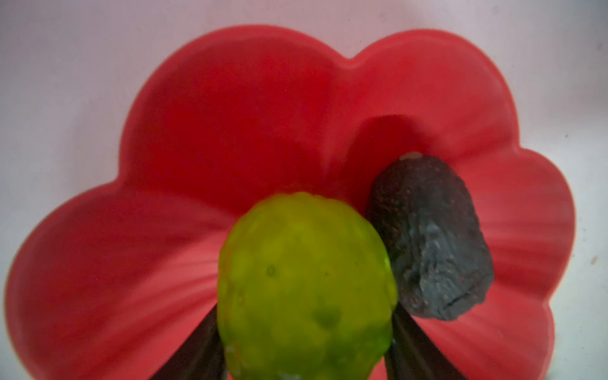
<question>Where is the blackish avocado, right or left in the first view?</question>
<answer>Right.</answer>
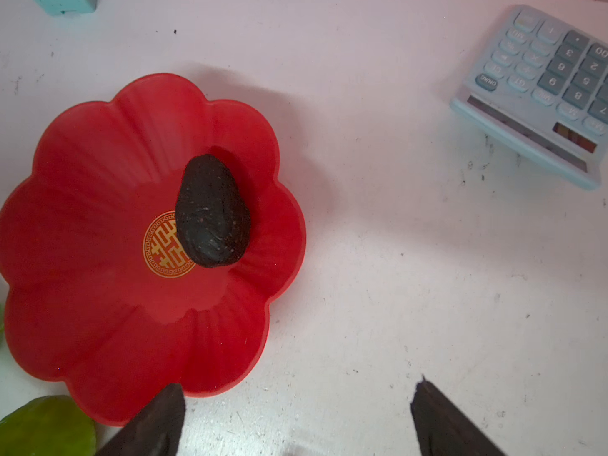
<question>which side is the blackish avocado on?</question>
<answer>Left.</answer>
